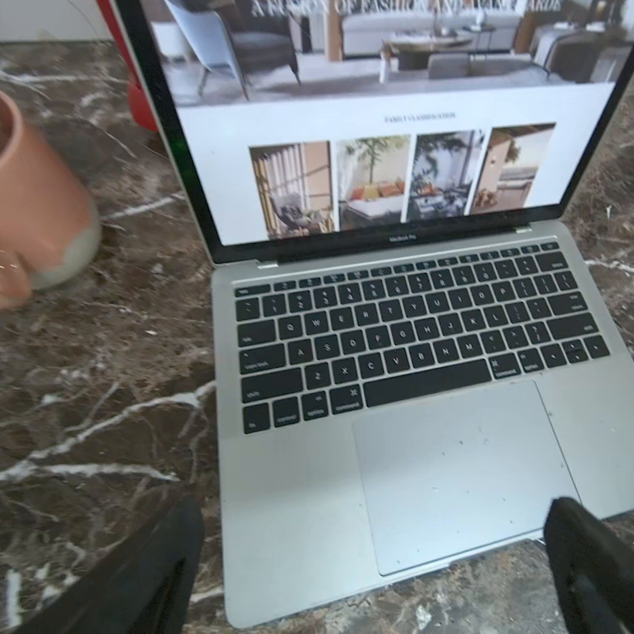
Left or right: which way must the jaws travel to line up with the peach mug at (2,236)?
left
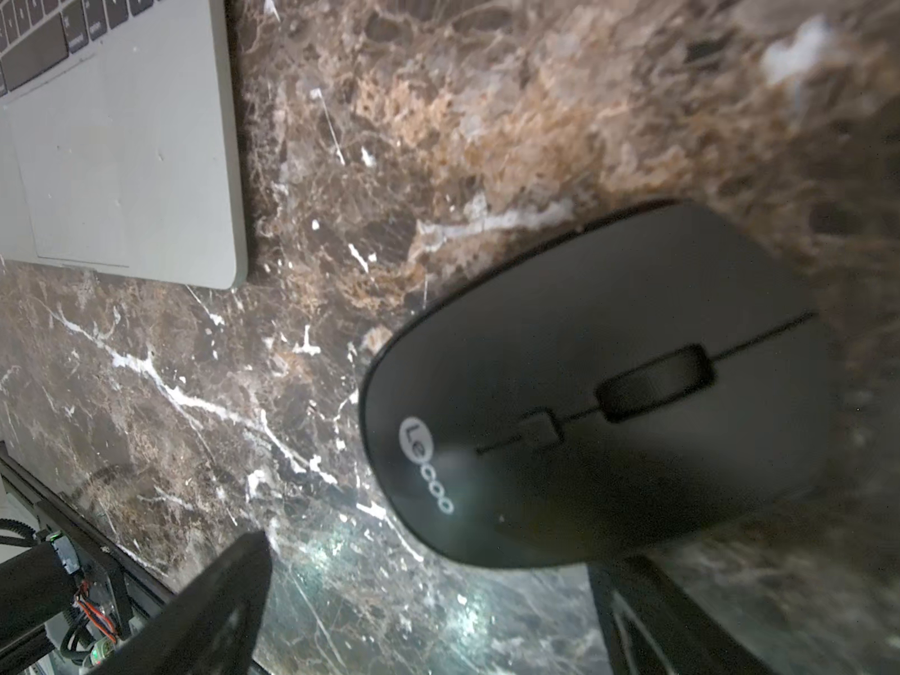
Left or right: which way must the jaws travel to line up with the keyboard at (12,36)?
left
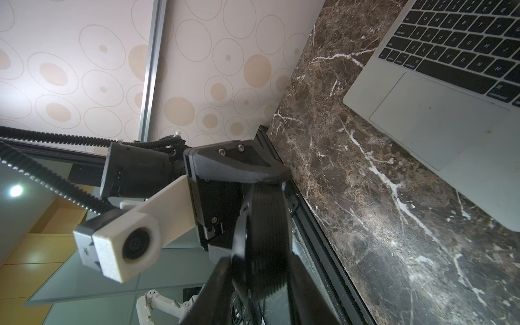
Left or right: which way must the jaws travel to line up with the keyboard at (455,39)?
right
